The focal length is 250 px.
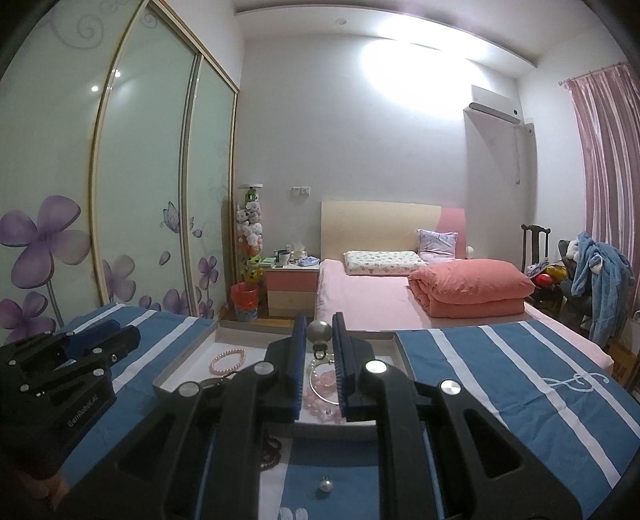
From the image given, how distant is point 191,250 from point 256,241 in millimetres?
711

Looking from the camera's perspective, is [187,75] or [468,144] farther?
[468,144]

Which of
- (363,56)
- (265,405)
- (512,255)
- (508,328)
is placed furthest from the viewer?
(512,255)

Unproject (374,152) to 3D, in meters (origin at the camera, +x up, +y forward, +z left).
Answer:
(1.036, 2.152, -0.532)

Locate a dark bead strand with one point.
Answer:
(269, 453)

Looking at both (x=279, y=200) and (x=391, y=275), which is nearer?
(x=391, y=275)

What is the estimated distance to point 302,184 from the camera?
7.348 ft

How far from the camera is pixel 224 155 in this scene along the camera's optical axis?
6.624 feet

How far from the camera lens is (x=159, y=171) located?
1.16 metres

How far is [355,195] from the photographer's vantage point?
2.24 metres

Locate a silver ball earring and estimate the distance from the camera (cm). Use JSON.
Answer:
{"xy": [319, 331], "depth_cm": 11.8}

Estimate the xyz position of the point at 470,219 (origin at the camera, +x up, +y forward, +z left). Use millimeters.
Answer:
(436, 2227, -1600)

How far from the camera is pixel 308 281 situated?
2051 mm

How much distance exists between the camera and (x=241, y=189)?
2.17 meters

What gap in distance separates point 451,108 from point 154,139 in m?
2.74

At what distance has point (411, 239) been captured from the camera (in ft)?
7.26

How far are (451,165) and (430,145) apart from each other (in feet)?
1.00

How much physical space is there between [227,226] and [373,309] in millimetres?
1610

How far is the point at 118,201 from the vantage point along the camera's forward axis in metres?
0.85
